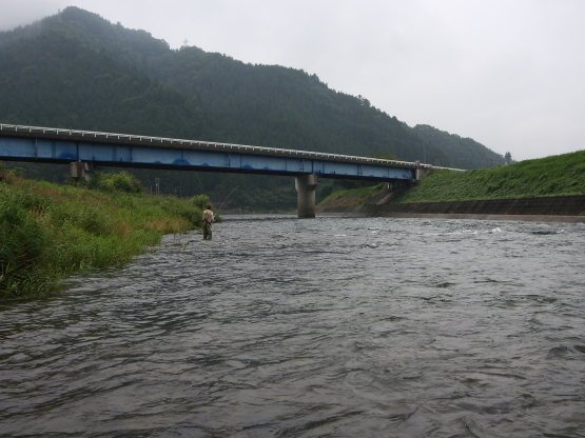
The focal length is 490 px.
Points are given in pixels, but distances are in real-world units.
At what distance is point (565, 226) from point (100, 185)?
48518 mm

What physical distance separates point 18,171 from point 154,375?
3882 centimetres

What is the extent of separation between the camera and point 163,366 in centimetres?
655

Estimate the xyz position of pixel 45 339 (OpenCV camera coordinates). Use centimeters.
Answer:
(-404, 198, 783)

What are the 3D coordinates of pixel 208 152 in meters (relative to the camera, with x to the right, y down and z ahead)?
(-13.15, -10.40, 75.31)

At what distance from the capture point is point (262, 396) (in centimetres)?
557

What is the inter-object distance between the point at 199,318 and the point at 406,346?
158 inches

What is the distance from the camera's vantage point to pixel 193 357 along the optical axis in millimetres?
6987

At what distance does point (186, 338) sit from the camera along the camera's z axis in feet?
26.3

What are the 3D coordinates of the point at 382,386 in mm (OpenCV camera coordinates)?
(1059, 2001, 5907)

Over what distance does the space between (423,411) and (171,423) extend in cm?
260

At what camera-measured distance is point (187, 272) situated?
53.5ft

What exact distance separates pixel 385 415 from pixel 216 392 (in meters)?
1.92

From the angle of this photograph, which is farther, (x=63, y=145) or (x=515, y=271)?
(x=63, y=145)

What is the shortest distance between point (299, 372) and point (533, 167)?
7582 cm

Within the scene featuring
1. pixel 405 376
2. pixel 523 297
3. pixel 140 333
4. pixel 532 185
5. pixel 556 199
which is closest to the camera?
pixel 405 376

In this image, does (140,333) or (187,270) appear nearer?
(140,333)

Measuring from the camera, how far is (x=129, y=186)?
6272cm

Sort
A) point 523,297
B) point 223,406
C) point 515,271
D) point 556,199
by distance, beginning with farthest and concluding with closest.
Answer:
point 556,199, point 515,271, point 523,297, point 223,406

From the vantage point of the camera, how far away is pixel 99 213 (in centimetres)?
2313

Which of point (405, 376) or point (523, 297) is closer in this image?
point (405, 376)

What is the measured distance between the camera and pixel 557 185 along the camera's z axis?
62.1 meters

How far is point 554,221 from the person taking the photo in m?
52.0
